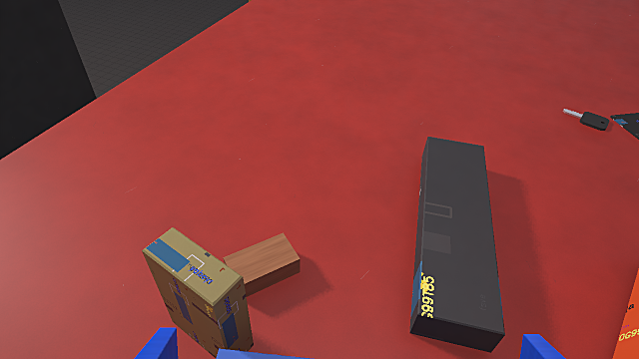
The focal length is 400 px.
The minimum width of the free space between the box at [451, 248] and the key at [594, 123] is 15.1 centimetres.
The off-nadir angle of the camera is 47 degrees.
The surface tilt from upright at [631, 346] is 14 degrees.
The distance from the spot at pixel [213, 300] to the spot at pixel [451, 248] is 15.5 centimetres.
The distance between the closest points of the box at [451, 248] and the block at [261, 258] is 7.4 centimetres.
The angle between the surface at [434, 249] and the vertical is 90 degrees.
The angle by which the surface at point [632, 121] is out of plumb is 90 degrees.
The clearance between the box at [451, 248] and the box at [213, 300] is 9.1 centimetres.
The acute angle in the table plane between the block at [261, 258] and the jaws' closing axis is 31 degrees.
